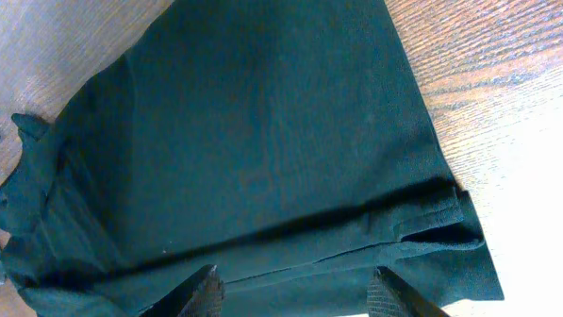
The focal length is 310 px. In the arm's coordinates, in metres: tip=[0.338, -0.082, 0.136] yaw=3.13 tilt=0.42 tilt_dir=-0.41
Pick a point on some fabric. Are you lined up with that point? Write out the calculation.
Fabric: pixel (237, 155)
Where the gripper would land: (371, 167)
Error right in the image ≈ -0.115 m
Error up in the image ≈ -0.001 m
Image right, in the arm's axes = (cos(yaw), sin(yaw)) = (cos(3.13), sin(3.13)) = (-1.000, 0.012)
Image up, in the arm's axes = (-sin(yaw), cos(yaw)) = (-0.012, -1.000)
Move = error right * image right + error up * image up = -0.115 * (-1.000, 0.012) + (-0.001) * (-0.012, -1.000) = (0.115, 0.000) m
New position = tip + move = (0.338, -0.082) + (0.115, 0.000) = (0.453, -0.082) m
Length of the move = sqrt(0.115^2 + 0.000^2) = 0.115 m
Lined up (within 0.02 m)? 0.115 >= 0.02, so no
